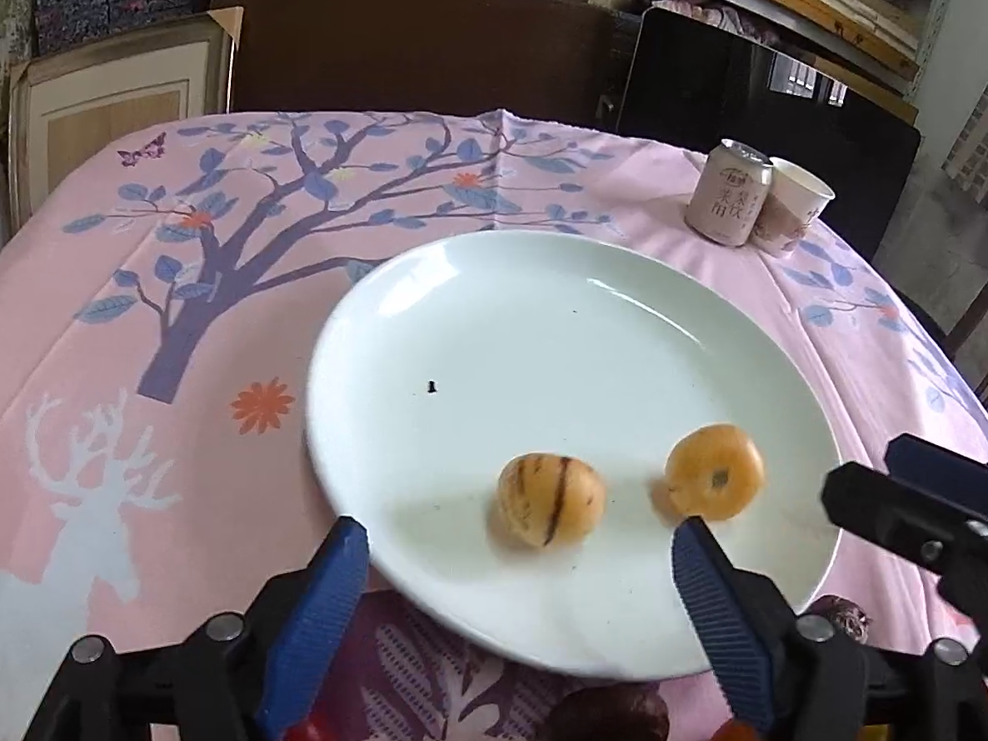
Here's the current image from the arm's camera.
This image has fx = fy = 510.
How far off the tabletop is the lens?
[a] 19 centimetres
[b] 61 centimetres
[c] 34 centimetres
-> a
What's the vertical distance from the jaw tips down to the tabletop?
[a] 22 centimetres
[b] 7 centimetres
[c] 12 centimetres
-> b
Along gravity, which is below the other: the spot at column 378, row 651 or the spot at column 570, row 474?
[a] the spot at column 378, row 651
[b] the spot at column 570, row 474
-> a
